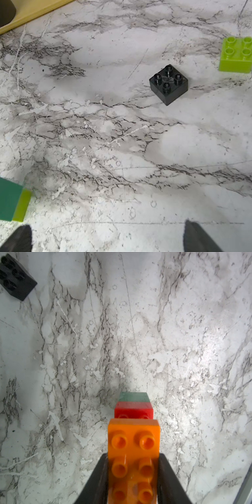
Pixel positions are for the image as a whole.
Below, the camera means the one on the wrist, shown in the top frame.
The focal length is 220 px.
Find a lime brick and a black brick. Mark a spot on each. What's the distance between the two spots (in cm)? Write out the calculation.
Lime brick: pixel (237, 54), depth ≈ 24.3 cm
Black brick: pixel (167, 83), depth ≈ 25.2 cm
Difference across the image ≈ 8.0 cm
Depth difference = 25.2 − 24.3 = 0.9 cm
Straight-line distance = √(difference across the image² + depth difference²) = √(8.0² + 0.9²) = 8.1 cm
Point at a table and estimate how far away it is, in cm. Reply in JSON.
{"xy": [139, 161], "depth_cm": 24.1}
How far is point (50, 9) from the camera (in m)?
0.428
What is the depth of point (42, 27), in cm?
41.9
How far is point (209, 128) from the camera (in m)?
0.234
